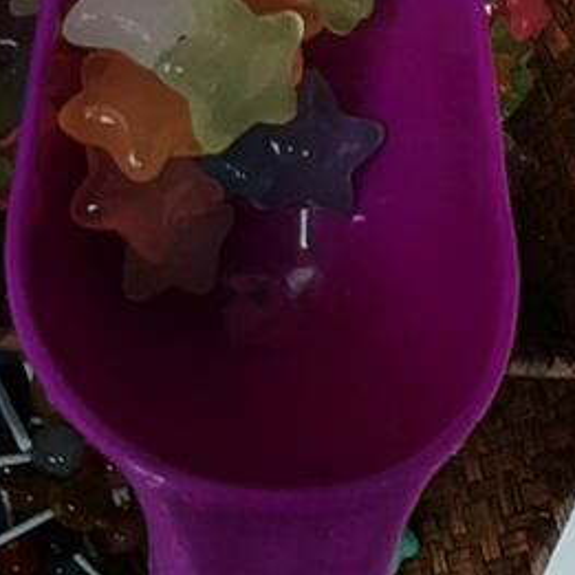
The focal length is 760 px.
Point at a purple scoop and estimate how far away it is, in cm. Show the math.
Pixel: (278, 413)
Edge pixels: (36, 367), (515, 310)
Size in the image = √((515 − 36)² + (367 − 310)²) = 482 px
Real size ≈ 4.9 cm
Depth = focal length × real size / size in the image = 760 × 4.9 / 482 = 7.7 cm
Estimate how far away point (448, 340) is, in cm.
8.0
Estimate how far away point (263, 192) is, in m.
0.098
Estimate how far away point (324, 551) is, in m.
0.065
